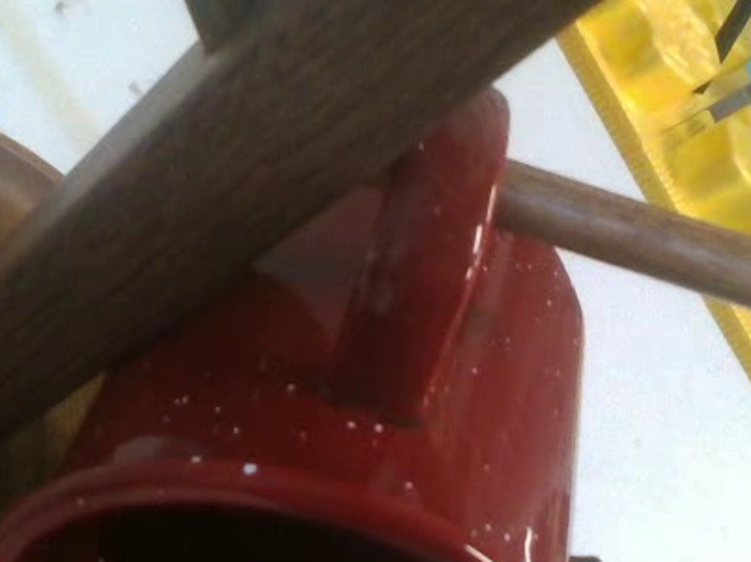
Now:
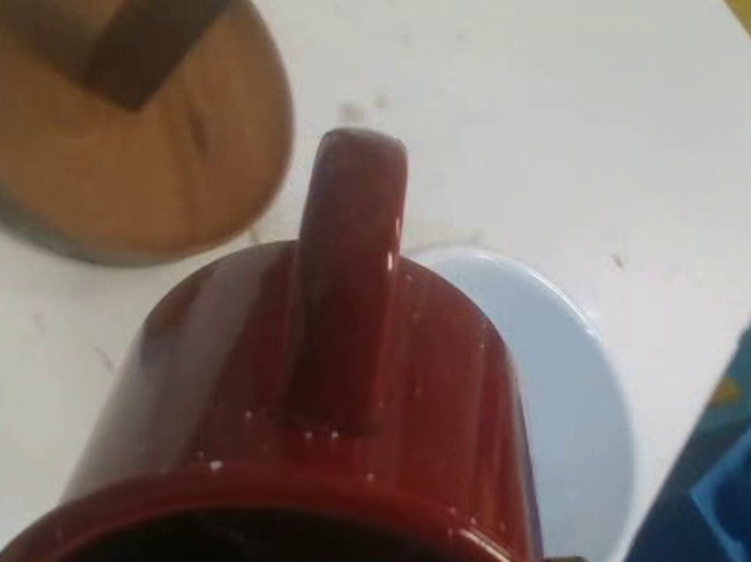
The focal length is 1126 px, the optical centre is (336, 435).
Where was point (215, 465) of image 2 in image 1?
moved
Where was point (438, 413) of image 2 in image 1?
moved
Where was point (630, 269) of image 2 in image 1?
out of view
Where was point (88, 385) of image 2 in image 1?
out of view
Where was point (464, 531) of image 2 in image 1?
moved
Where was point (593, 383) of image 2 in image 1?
out of view
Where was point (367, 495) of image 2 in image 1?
moved
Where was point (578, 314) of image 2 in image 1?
out of view
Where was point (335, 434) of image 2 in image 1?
moved
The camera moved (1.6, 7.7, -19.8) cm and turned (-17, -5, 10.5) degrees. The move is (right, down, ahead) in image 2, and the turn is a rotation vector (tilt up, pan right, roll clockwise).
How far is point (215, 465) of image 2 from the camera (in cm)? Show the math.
Match in image 1: it moved, so can't triangulate
Depth by eye ~ 13.5 cm
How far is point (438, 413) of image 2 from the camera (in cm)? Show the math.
Match in image 1: it moved, so can't triangulate
Depth by eye ~ 15.5 cm
